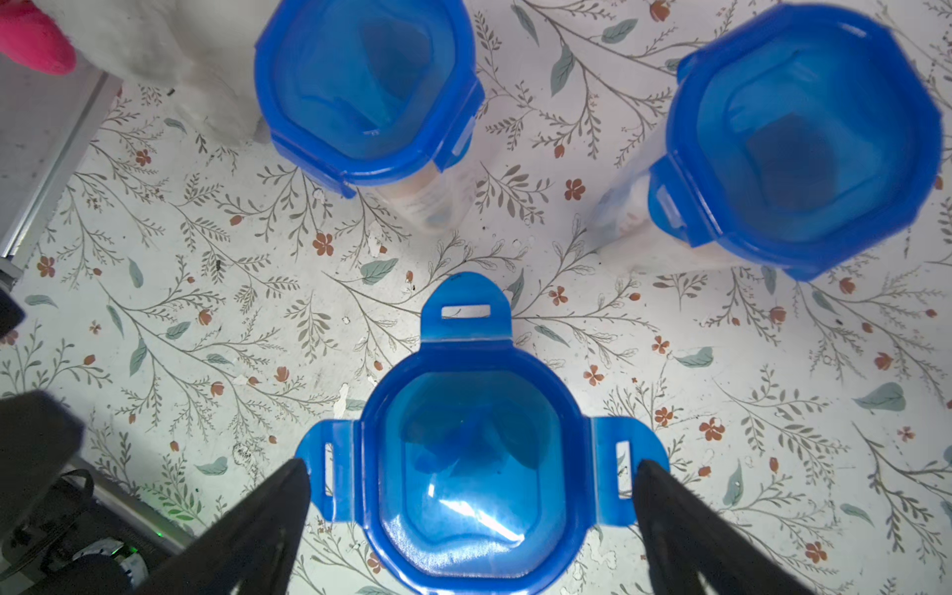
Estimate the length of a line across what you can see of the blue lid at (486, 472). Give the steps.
True size ≈ 8.6 cm
Edges: (384, 377), (575, 555)
Size in the image = √((575 - 384)² + (555 - 377)²) = 261 px
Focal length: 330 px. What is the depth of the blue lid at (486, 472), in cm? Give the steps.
Depth = focal length · true size / size in the image = 330 · 8.6 / 261 = 10.9 cm
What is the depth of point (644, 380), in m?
0.255
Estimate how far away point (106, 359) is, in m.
0.287
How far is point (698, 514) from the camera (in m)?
0.073
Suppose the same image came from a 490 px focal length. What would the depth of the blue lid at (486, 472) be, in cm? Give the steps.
Depth = focal length · true size / size in the image = 490 · 8.6 / 261 = 16.1 cm
